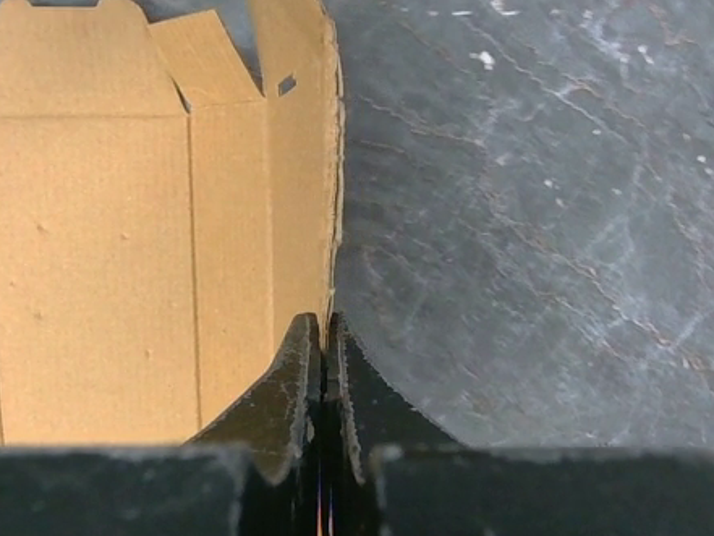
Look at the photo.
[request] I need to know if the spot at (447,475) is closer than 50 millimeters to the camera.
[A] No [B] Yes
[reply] B
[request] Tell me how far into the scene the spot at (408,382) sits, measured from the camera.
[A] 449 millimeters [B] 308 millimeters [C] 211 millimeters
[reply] B
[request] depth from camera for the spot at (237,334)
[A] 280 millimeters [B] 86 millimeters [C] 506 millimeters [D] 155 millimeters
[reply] A
